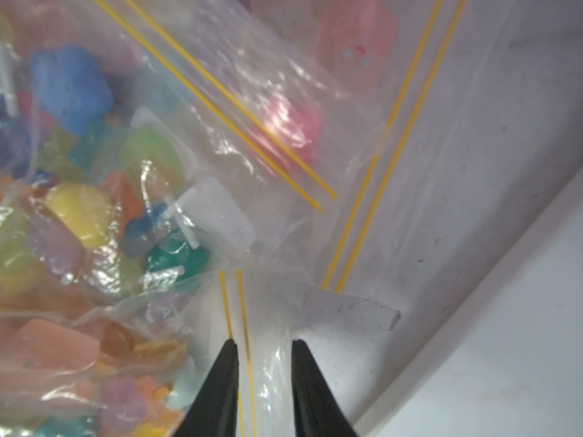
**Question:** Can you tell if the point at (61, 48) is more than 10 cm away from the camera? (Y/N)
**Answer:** N

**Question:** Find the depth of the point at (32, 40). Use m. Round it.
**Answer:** 0.06

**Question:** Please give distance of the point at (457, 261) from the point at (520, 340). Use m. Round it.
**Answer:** 0.04

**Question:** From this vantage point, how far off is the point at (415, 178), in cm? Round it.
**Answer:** 8

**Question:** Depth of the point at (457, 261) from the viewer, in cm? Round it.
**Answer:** 9

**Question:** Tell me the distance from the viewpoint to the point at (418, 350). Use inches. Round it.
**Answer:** 4

